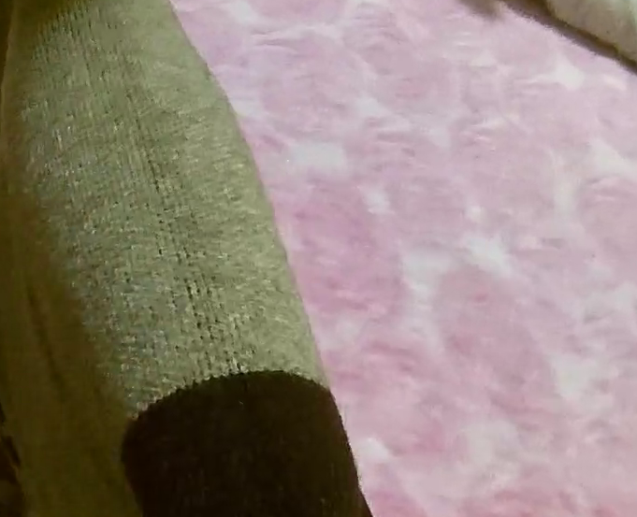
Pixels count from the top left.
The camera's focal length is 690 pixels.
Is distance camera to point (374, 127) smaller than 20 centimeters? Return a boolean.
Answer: False
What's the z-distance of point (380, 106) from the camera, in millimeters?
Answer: 601 millimeters or so.
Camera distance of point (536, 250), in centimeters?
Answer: 59.0 centimeters, roughly.
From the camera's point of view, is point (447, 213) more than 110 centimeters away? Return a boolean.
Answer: False
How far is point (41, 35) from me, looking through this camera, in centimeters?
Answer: Approximately 16.1 centimeters.
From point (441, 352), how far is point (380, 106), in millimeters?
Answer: Somewhere around 234 millimeters.
